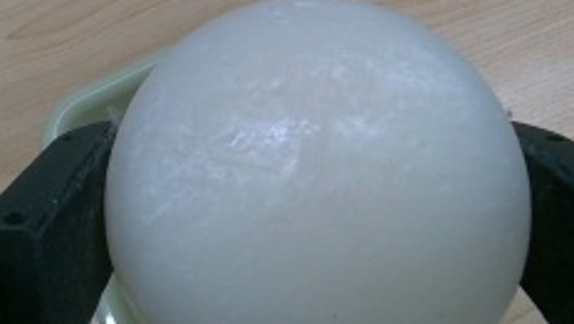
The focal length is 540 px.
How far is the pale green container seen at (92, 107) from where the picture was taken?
0.176 m
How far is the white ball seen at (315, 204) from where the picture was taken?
0.069 m
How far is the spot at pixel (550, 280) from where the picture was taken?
0.085 m
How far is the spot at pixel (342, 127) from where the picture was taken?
0.071 m
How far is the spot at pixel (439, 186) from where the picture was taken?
0.072 m
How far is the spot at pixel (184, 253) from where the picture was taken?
0.071 m
